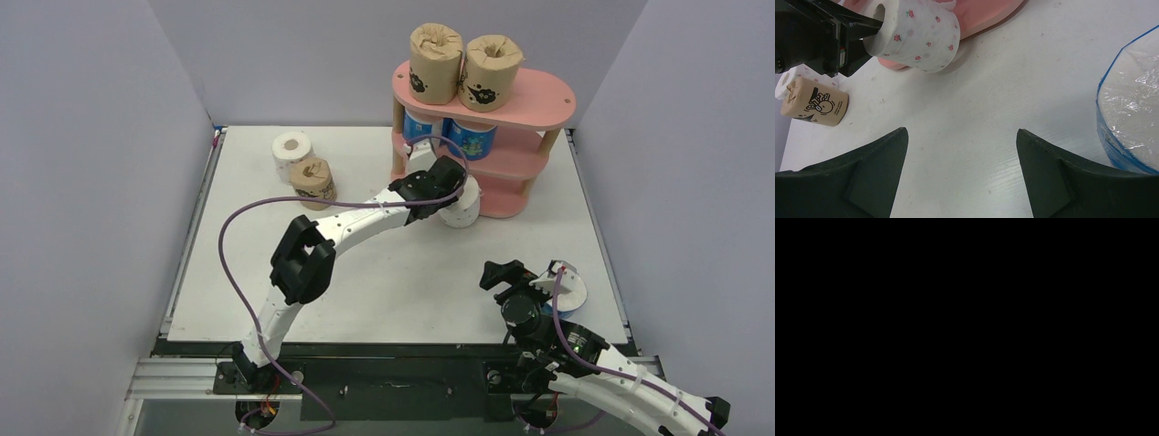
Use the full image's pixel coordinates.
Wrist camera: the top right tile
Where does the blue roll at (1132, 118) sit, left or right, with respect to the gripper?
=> Right.
